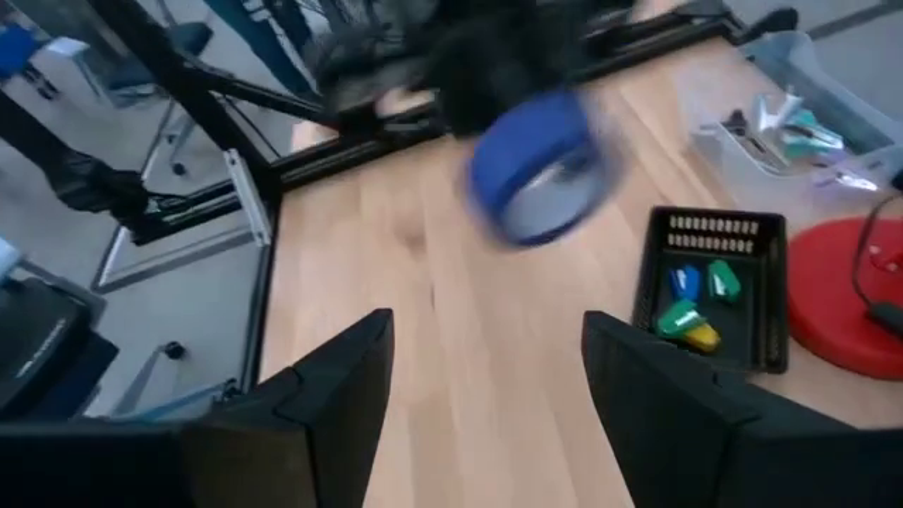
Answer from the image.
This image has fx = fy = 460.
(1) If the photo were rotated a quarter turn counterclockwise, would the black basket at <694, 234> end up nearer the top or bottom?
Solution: top
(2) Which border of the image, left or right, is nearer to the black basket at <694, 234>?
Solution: right
